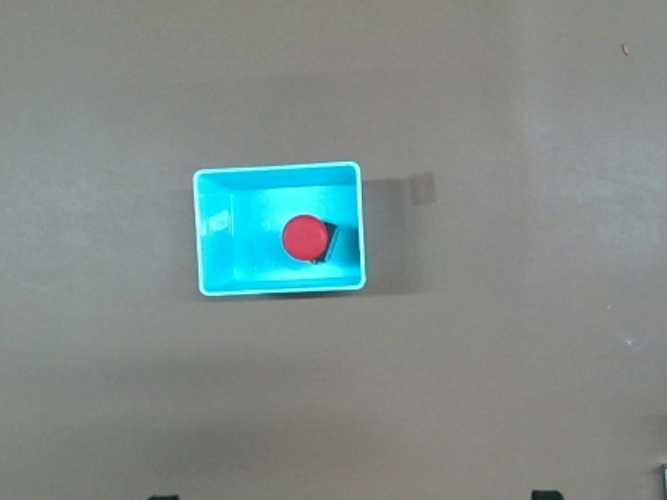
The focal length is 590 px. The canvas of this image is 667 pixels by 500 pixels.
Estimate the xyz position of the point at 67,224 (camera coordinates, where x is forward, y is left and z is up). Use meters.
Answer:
(0.613, 0.260, 0.024)

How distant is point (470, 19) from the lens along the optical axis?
558 mm

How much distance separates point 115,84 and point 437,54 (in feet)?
1.03

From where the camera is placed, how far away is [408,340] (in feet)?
1.84

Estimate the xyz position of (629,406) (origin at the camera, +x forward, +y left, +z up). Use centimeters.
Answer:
(52.8, -28.2, -14.9)

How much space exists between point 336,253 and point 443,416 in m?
0.19

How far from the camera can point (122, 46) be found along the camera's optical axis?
0.61m

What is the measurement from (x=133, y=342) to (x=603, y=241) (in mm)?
466

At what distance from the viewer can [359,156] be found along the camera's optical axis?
572 millimetres

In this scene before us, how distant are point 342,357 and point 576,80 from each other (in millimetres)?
344

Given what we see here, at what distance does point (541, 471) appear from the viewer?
0.54 m

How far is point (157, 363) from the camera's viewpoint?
0.60m

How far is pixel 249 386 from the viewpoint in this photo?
583 mm

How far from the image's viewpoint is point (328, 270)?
0.57 m

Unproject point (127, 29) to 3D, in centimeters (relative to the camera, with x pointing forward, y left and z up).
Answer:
(60.7, 19.7, 21.3)

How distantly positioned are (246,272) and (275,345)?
76mm

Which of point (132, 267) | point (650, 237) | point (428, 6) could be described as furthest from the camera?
point (132, 267)

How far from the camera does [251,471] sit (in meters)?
0.58

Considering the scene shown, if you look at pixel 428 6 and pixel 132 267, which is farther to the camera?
pixel 132 267

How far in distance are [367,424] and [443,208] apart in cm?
22.2

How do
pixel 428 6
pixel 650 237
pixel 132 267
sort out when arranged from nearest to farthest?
pixel 650 237 → pixel 428 6 → pixel 132 267

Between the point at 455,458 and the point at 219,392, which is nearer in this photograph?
the point at 455,458

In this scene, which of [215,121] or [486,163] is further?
[215,121]
